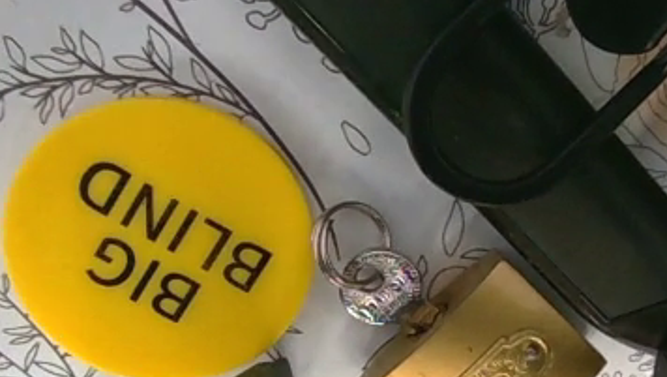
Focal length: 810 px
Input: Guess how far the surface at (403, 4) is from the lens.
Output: 4.7 in
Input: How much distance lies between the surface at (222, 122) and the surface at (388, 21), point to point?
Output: 1.3 in
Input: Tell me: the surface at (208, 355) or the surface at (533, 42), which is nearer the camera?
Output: the surface at (533, 42)
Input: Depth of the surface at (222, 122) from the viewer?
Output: 5.5 in
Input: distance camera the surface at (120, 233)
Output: 5.5 in
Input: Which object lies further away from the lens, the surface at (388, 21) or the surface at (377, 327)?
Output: the surface at (377, 327)
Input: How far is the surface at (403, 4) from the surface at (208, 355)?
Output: 2.8 in
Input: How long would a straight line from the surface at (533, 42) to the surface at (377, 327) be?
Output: 2.4 in
